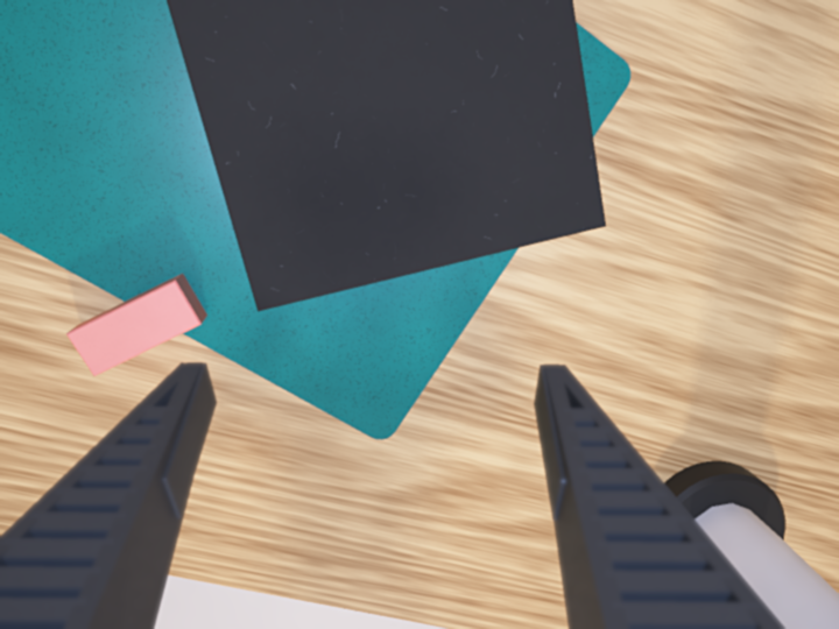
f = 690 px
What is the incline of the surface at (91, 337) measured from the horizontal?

0°

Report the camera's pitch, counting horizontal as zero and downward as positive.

74°

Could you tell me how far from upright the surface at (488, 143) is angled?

90°

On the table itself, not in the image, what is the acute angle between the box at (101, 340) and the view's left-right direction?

25°

